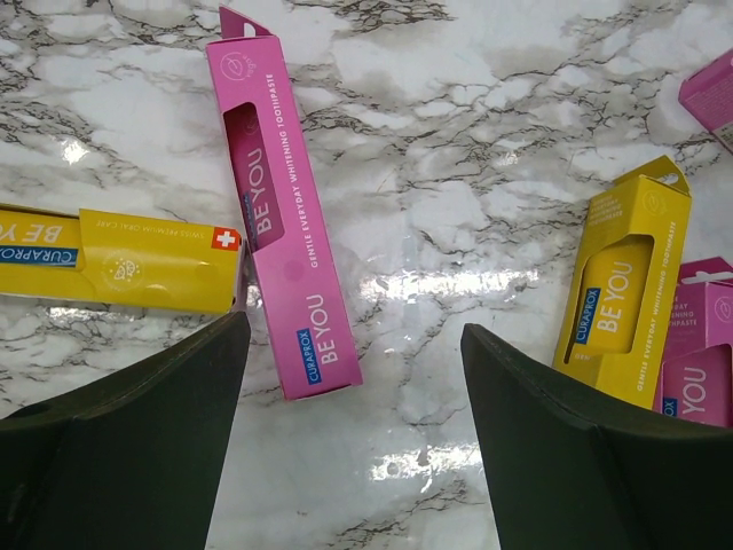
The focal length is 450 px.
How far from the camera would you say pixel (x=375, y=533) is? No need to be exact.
The depth is 21cm.
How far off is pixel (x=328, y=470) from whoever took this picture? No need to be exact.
The camera is 21cm from pixel (x=328, y=470).
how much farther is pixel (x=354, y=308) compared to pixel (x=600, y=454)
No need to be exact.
by 16cm
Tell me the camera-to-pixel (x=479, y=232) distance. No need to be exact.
It's roughly 25cm from the lens.
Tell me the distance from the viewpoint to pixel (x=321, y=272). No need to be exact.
The depth is 19cm.
